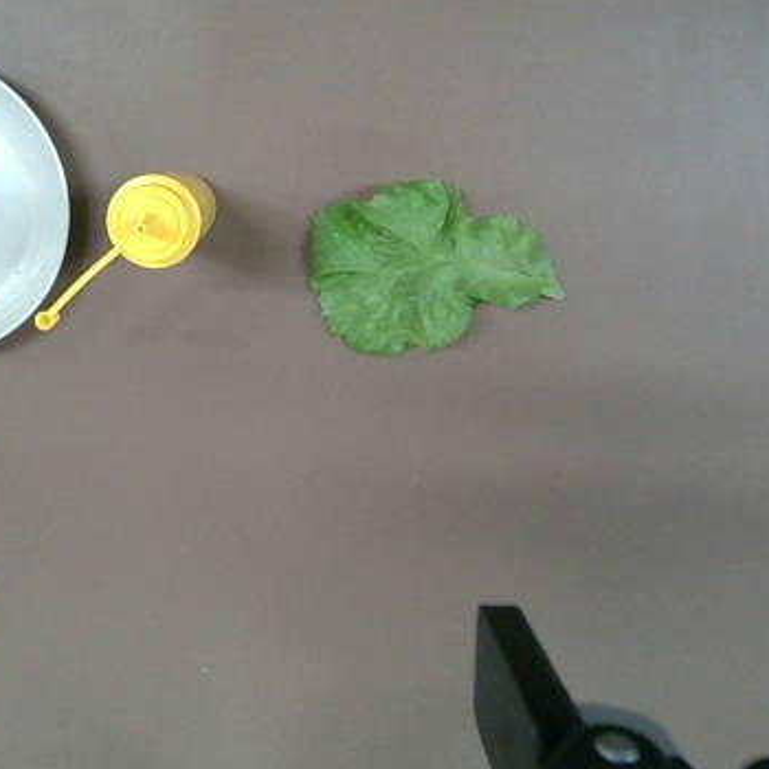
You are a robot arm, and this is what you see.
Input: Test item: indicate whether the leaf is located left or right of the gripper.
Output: right
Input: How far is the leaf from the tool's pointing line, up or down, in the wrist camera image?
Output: up 4.8cm
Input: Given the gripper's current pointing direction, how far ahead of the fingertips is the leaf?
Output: approx. 40.8cm
